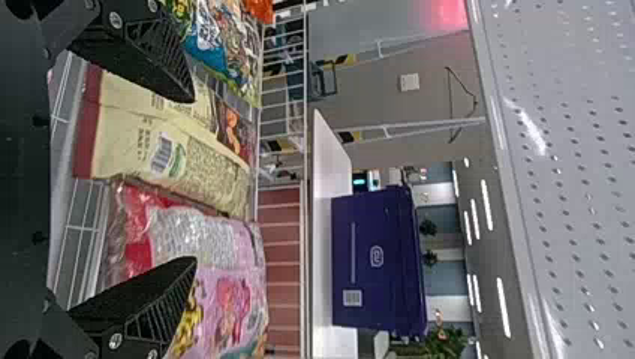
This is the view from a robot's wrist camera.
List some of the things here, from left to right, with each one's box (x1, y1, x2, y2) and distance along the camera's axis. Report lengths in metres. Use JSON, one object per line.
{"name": "dark blue storage box", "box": [332, 187, 427, 337], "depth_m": 1.195}
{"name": "green potted plant", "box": [419, 218, 437, 236], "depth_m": 12.800}
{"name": "white perforated metal panel", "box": [467, 0, 635, 358], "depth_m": 0.396}

